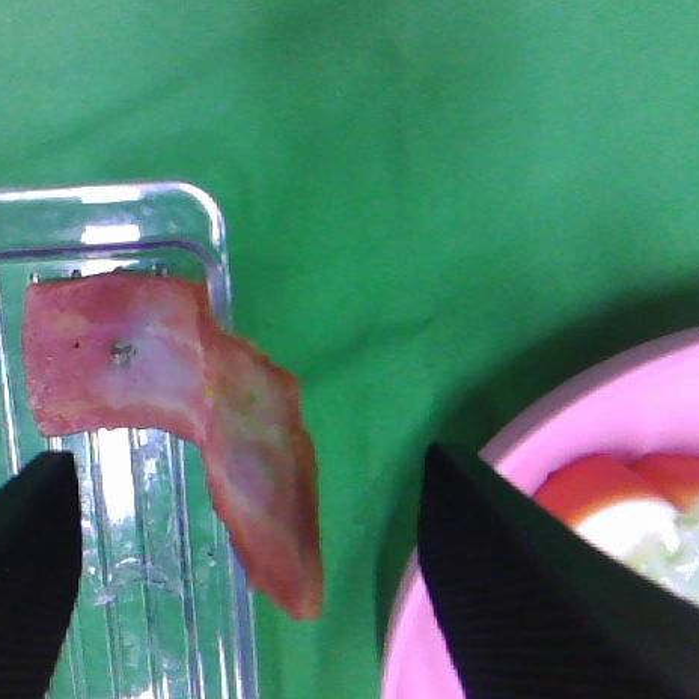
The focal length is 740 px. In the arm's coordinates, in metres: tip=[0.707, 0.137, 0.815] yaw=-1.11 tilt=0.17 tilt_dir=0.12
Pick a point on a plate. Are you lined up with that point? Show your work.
Plate: at (660, 396)
Going straight down, the gripper lands at: (244, 483)
Gap right in the image ≈ 0.114 m
Gap up in the image ≈ -0.006 m (measured in the arm's xy plane; from this camera angle, the point appears above the landing spot)
Image right, in the arm's axes = (cos(yaw), sin(yaw)) = (cos(-1.11), sin(-1.11)) = (0.445, -0.896)
Image up, in the arm's axes = (-sin(yaw), cos(yaw)) = (0.896, 0.445)
Move = gap right · image right + gap up · image up = 0.114 · (0.445, -0.896) + (-0.006) · (0.896, 0.445) = (0.045, -0.105) m
Target = tip + move = (0.707, 0.137) + (0.045, -0.105) = (0.752, 0.032) m
Length of the move = √(0.045² + (-0.105)²) = 0.114 m
Lined up (within 0.02 m)? 0.114 ≥ 0.02, so no
